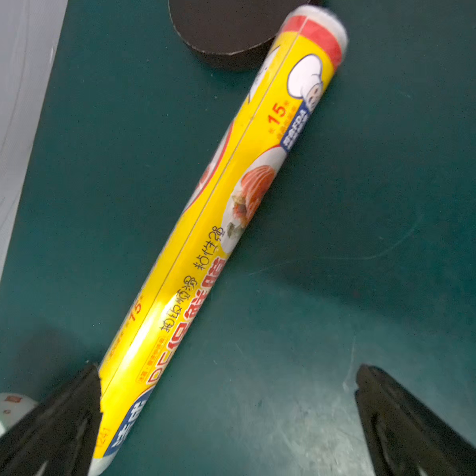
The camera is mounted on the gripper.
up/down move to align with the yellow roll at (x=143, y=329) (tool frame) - down 35 millimetres
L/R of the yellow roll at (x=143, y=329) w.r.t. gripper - left
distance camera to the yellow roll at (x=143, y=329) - 162 millimetres
